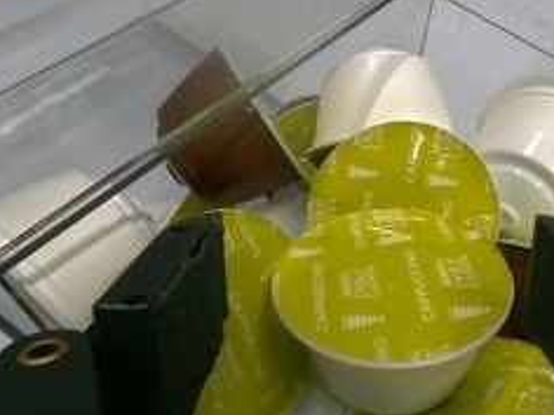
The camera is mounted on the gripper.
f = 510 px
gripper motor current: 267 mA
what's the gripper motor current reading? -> The gripper motor current is 267 mA.
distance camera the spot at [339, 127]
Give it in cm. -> 16.8
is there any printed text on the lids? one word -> Yes
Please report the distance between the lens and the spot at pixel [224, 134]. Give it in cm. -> 15.5
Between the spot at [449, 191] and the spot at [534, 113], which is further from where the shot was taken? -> spot at [534, 113]
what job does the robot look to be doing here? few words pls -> Picking coffee capsules from a clear bin
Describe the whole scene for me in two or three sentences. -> A pile of coffee capsules sits in a clear-walled container, most of them white with green printed lids and at least one with a brown body. Black gripper parts show at the lower left and right edges. A pale tiled surface is visible behind the container.
